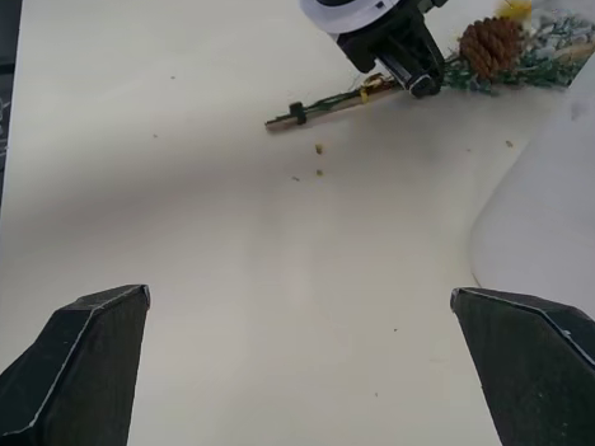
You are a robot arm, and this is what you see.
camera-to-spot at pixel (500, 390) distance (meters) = 0.087
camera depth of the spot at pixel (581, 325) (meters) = 0.074
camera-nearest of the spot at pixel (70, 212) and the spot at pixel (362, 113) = spot at pixel (70, 212)
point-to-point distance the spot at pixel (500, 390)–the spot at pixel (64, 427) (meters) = 0.070
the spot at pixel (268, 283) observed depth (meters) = 0.251
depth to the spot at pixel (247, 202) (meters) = 0.285
